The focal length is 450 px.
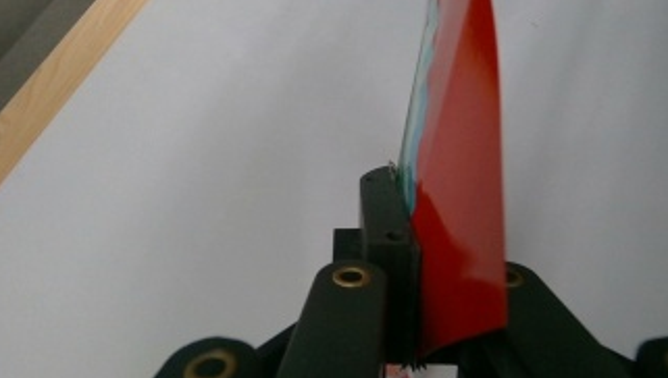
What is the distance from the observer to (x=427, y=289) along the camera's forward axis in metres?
0.080

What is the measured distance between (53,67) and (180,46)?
15.0cm

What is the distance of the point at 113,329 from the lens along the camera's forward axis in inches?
11.73

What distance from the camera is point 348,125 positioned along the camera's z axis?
0.320 meters

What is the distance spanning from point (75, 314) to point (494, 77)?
0.324m

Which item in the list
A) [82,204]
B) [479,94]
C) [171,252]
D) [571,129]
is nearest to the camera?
[479,94]

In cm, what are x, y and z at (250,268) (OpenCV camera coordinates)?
(-5.3, 5.1, 29.4)

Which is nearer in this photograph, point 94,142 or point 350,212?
point 350,212

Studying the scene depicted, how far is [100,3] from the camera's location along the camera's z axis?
0.467 m

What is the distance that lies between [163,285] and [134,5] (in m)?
0.303

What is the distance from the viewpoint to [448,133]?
0.079 m

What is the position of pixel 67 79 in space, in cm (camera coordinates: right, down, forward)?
(-25.0, -10.3, 43.0)

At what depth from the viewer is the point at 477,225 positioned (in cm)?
6.9

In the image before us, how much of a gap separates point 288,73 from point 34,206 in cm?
21.9

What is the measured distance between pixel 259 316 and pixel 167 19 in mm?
281

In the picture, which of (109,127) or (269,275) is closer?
(269,275)

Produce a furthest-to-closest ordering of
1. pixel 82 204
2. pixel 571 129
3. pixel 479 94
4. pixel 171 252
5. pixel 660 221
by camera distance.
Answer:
pixel 82 204
pixel 171 252
pixel 571 129
pixel 660 221
pixel 479 94

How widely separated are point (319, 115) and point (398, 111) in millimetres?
58

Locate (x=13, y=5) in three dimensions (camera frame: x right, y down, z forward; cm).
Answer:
(-104.8, -60.4, 149.8)

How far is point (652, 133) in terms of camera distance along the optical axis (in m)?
0.269

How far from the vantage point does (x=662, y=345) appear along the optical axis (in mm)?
61

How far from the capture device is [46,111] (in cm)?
41.9

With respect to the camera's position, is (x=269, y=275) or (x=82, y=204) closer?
(x=269, y=275)
